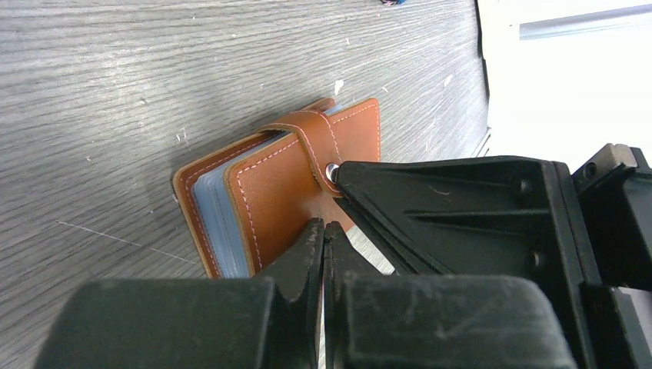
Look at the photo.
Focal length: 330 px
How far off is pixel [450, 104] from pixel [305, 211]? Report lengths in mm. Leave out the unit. 328
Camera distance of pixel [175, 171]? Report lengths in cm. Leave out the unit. 11.7
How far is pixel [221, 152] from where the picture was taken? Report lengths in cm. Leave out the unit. 12.7
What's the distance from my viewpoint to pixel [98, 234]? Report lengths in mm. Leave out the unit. 101
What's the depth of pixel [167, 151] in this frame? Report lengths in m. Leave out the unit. 0.115
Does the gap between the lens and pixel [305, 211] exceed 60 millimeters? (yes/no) yes
